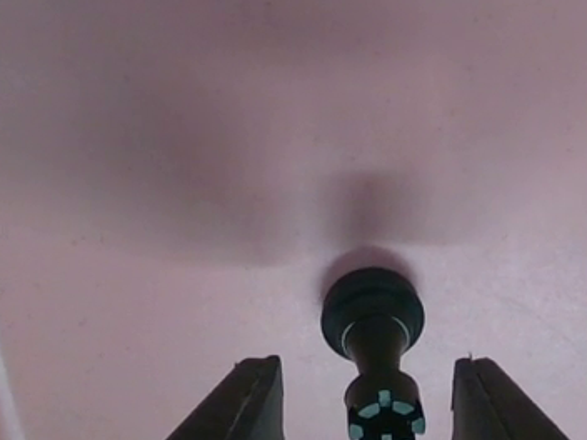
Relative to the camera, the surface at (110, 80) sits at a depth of 96 mm.
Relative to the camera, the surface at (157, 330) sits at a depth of 119 mm.
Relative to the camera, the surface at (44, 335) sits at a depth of 120 mm.
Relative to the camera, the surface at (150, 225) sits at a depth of 108 mm.
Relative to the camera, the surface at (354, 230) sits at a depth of 108 mm.
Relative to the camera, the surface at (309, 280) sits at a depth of 113 mm.
